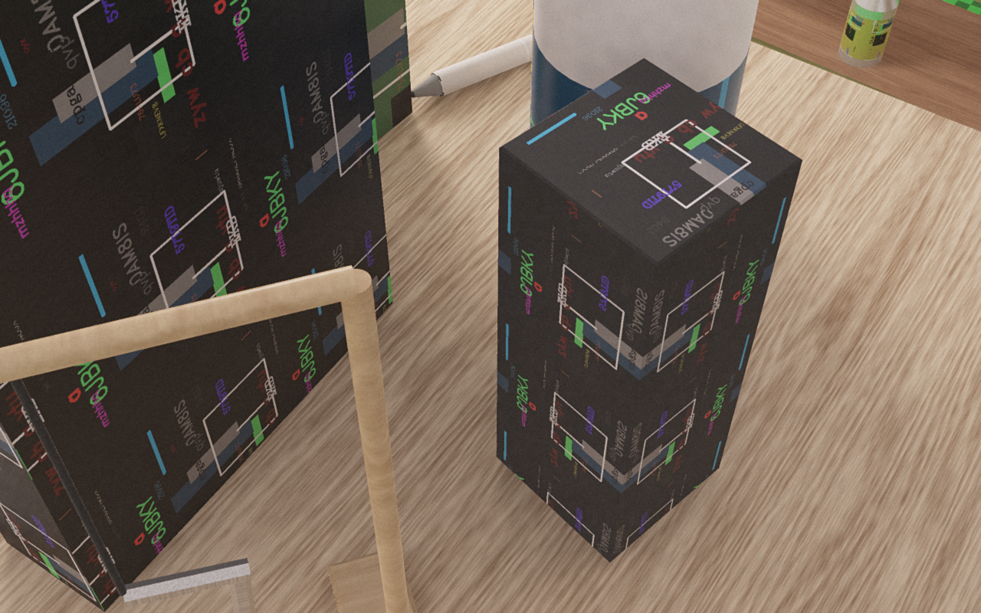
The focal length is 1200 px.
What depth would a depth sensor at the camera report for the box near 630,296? 15.1 inches
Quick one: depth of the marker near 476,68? 27.4 inches
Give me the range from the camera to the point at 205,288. 17.8 inches
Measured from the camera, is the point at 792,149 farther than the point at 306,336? yes
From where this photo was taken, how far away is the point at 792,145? 26.5 inches
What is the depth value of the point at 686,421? 18.4 inches
